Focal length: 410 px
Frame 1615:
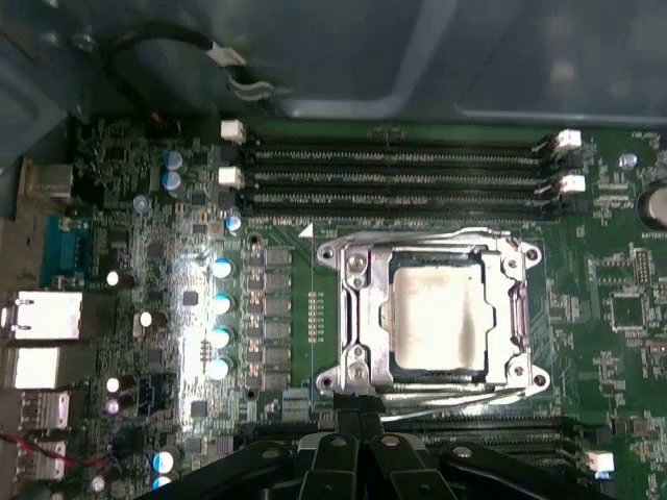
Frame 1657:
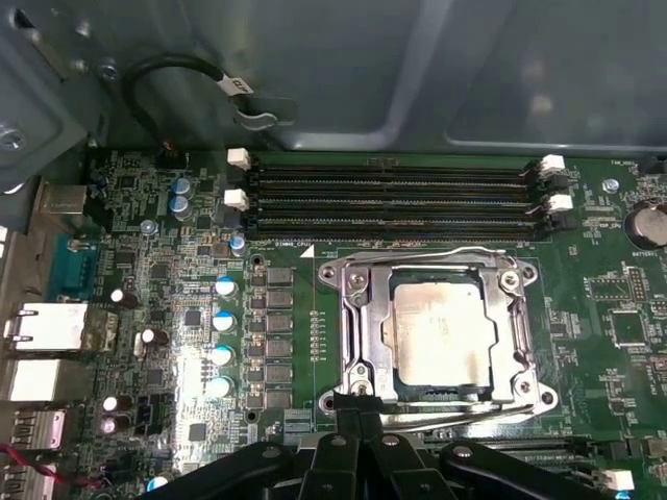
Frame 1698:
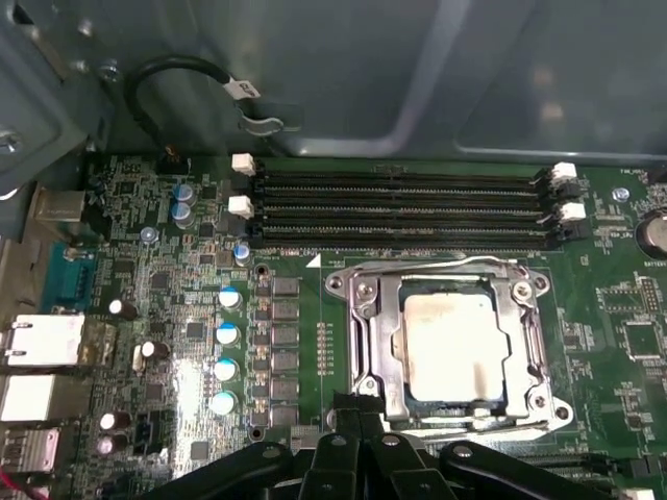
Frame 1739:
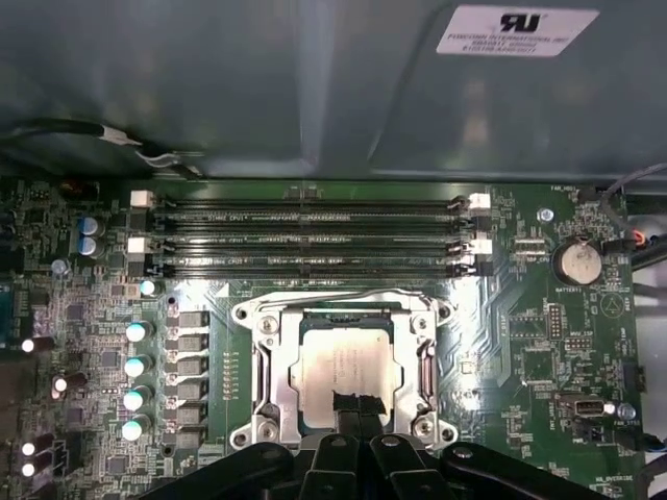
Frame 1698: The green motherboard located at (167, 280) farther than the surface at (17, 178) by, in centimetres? Approx. 4cm
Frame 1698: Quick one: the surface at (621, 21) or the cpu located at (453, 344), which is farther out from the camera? The cpu located at (453, 344)
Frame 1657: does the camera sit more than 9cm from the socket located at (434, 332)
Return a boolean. True
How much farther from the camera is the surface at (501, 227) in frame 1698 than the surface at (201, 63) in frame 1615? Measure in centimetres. 4cm
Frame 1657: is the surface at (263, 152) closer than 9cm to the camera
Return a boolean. False
